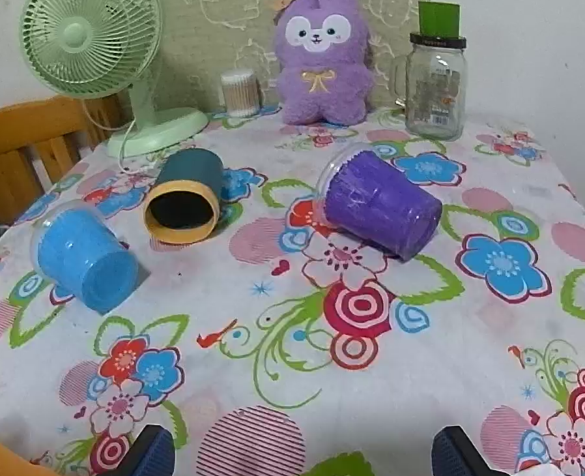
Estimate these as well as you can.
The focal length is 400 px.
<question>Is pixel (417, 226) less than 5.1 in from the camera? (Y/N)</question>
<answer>N</answer>
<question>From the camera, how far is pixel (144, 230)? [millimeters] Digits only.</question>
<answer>390</answer>
